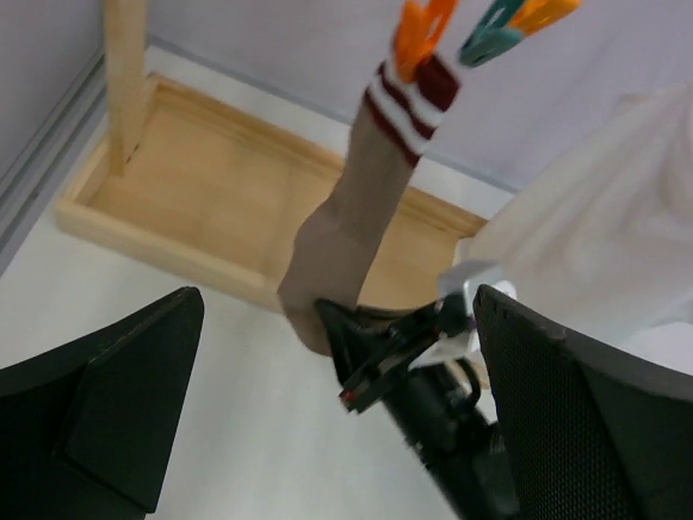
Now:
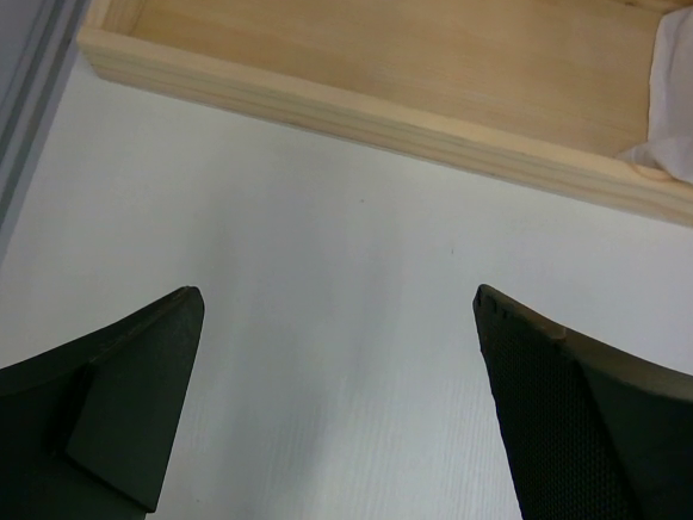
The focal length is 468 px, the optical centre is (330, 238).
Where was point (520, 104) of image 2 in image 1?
[364, 287]
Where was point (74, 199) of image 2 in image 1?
[18, 323]
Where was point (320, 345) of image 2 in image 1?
[200, 456]
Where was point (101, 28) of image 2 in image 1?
[75, 201]
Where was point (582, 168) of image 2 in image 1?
hidden
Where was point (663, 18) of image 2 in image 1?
[459, 240]
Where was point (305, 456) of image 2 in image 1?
out of view
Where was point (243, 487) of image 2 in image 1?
out of view
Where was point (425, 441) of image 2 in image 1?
out of view
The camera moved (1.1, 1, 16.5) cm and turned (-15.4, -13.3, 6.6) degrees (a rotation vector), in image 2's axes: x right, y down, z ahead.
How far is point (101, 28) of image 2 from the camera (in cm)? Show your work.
Same point in image 1: (75, 201)
Lens distortion: small
Without the rotation = (75, 201) rotated by (15.4, 13.3, -6.6) degrees = (184, 101)
Parallax in x = 184 - 101 = 83 px
Pixels from centre = 184 - 330 = -146 px
Depth = (focal length * move right - pixels from centre * move ahead) / parallax = (468 * 1.1 - (-146) * 16.5) / 83 = (514.8 - (-2409)) / 83 = 2923.8 / 83 = 35.2 cm
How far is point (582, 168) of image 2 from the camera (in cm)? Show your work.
Same point in image 1: hidden, so can't triangulate
Estimated depth: about 36.6 cm
